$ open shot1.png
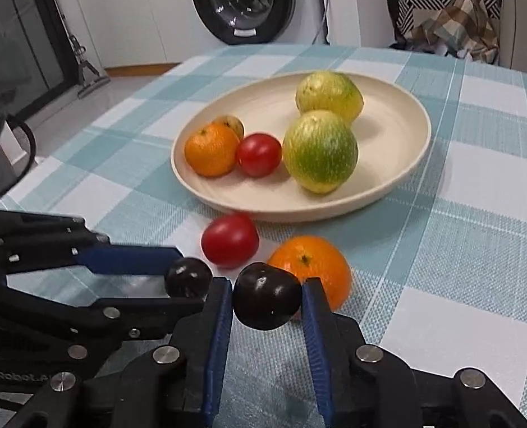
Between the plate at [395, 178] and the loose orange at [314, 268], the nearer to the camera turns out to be the loose orange.
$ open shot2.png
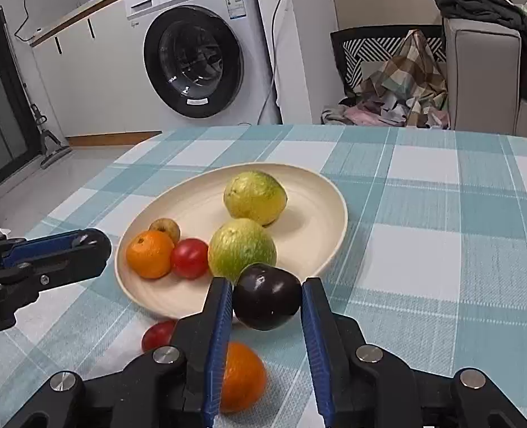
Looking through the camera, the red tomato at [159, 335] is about 19.6 cm away.
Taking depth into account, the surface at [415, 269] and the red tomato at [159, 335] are 18.1 cm apart.
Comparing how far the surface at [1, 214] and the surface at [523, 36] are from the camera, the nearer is the surface at [523, 36].
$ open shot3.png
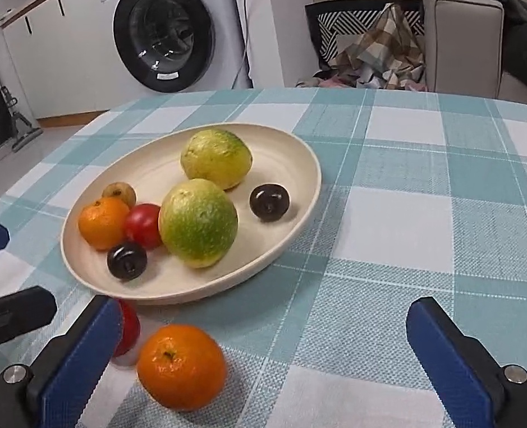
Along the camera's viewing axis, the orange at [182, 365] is 13.1 cm out.
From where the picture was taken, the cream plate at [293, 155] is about 26.5 cm away.
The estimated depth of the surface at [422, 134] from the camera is 29.4 cm.
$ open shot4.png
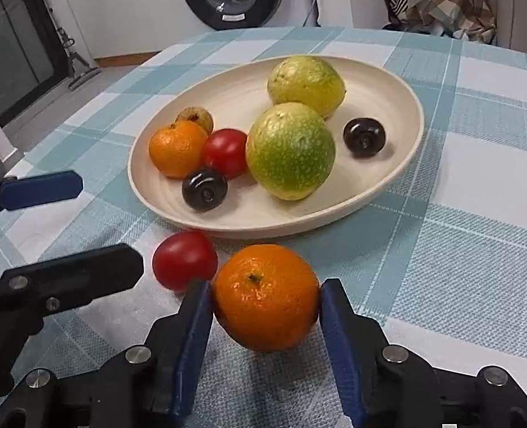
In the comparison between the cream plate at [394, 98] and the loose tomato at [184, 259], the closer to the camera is the loose tomato.
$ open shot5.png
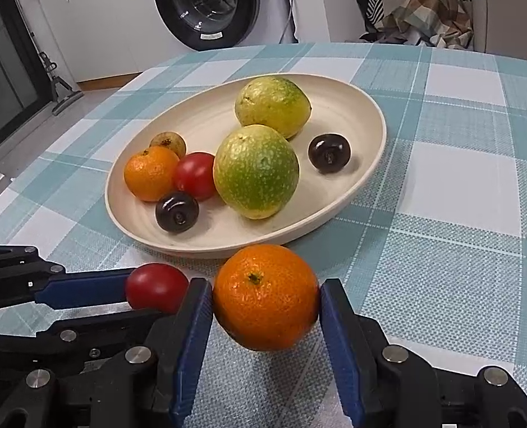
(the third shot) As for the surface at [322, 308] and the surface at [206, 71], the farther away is the surface at [206, 71].
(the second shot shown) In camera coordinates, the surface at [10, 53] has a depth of 164.5 cm.
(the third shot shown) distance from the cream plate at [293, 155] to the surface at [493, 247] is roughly 16.1 cm
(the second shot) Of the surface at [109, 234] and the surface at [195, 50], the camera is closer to the surface at [109, 234].
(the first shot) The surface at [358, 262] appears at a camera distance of 18.3 cm.
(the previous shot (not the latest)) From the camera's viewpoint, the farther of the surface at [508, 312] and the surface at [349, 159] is the surface at [349, 159].
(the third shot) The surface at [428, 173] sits 24.9 cm from the camera.
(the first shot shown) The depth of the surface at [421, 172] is 22.3 cm.
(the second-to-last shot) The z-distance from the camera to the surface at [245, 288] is 11.4 cm.
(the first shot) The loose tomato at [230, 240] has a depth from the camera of 18.2 cm.
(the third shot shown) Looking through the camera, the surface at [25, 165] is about 165.5 cm away.
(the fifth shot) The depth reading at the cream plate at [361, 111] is 23.1 cm.
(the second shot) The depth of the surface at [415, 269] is 23.3 cm.
